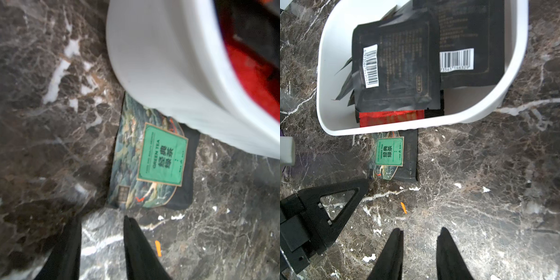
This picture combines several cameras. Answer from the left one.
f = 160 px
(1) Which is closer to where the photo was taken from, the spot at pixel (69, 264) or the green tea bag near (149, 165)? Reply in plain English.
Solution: Pretty sure it's the spot at pixel (69, 264).
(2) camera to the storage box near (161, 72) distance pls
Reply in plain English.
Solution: It's about 0.067 m away.
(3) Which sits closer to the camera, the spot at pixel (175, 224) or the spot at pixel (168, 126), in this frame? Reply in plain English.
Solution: The nearer one is the spot at pixel (168, 126).
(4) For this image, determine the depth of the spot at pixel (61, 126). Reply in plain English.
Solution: Roughly 0.081 m.
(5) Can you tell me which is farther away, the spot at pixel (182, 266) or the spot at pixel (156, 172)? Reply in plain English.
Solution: The spot at pixel (182, 266) is further away.
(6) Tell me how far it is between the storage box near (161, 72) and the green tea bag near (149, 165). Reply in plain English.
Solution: My estimate is 0.065 m.
